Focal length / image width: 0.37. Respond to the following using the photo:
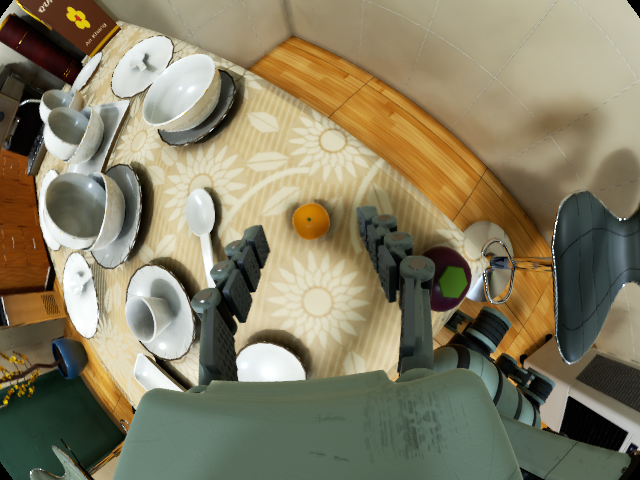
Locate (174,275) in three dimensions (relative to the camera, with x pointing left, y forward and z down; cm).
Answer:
(15.8, 21.9, 3.9)

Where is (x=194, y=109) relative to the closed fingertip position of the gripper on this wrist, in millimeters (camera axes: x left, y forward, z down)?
(123, 41, -134)

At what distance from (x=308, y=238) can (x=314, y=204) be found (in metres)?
0.031

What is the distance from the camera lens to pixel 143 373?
0.230 m

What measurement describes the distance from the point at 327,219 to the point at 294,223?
2.9cm

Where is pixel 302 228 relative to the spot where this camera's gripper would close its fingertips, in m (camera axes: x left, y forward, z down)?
(0.009, 0.051, -0.011)

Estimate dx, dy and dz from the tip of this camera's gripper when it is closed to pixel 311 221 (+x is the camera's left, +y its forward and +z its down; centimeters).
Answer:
(0.2, 4.9, -1.6)

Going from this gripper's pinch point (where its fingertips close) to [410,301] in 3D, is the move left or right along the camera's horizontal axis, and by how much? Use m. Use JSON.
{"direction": "right", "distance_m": 0.036}

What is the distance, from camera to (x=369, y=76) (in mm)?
994

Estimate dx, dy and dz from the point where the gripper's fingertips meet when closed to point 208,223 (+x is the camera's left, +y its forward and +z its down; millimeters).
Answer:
(115, 85, -19)

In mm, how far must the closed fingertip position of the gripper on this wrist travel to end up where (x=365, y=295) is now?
104

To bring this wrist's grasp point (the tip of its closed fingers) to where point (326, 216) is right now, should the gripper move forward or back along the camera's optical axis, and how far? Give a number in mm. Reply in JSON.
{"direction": "forward", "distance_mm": 56}

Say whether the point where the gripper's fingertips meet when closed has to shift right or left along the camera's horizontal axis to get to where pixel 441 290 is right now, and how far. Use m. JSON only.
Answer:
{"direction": "right", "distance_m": 0.102}

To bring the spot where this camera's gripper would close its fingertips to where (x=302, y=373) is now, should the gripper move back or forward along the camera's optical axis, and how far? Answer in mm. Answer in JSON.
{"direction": "forward", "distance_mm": 58}

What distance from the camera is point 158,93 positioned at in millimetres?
207

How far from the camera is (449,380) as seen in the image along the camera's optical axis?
0.113 feet

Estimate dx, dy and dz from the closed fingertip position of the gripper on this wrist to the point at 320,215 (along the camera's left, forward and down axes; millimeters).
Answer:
(-6, 51, -22)

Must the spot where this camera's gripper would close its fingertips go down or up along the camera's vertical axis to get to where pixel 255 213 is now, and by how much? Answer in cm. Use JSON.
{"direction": "up", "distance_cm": 2.8}

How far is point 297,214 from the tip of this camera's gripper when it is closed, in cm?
6.0

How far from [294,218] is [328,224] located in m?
0.030
